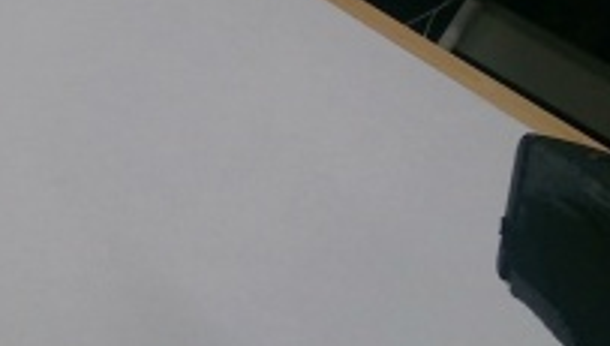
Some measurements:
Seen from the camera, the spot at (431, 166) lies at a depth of 14 in.
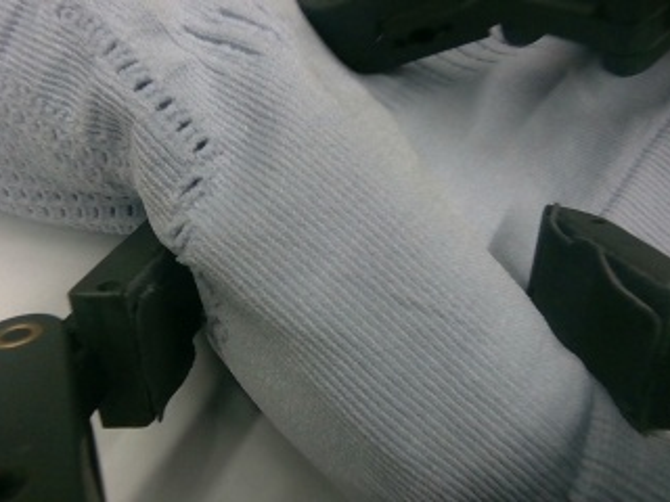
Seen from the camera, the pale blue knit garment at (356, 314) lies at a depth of 3 in.
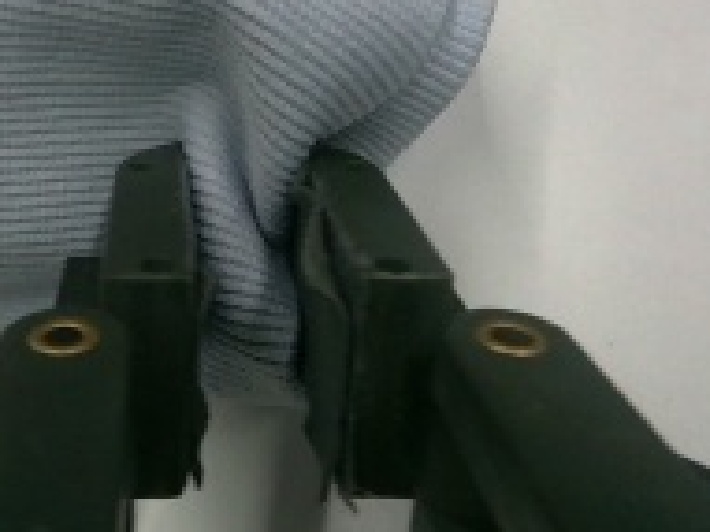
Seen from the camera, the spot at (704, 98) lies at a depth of 5 in.
